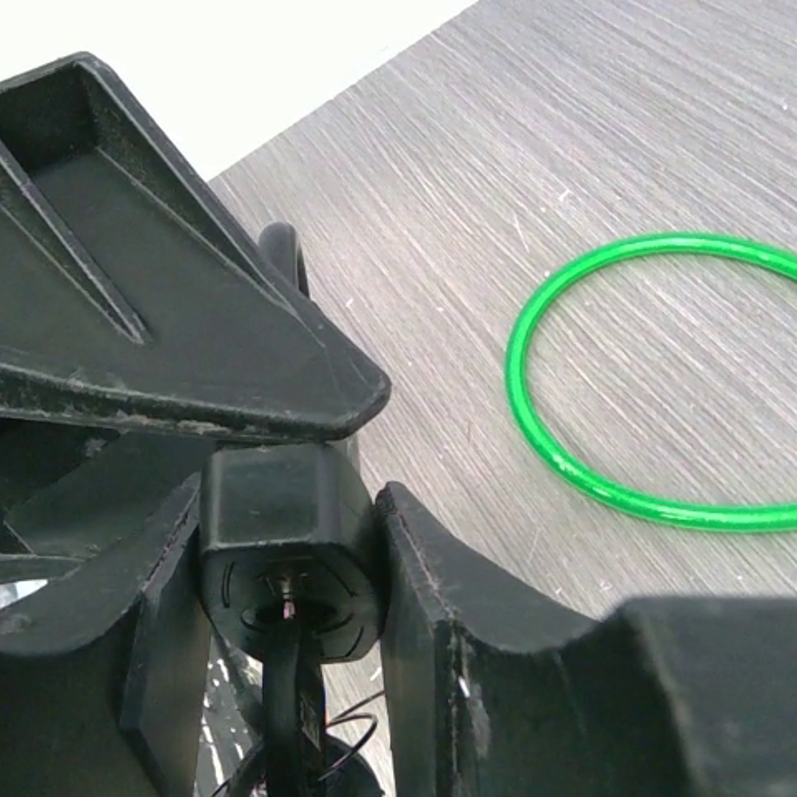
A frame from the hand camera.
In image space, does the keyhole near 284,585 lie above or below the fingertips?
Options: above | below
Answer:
below
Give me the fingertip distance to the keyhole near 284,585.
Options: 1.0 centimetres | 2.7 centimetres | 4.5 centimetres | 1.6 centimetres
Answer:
4.5 centimetres
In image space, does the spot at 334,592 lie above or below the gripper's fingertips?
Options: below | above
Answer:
below
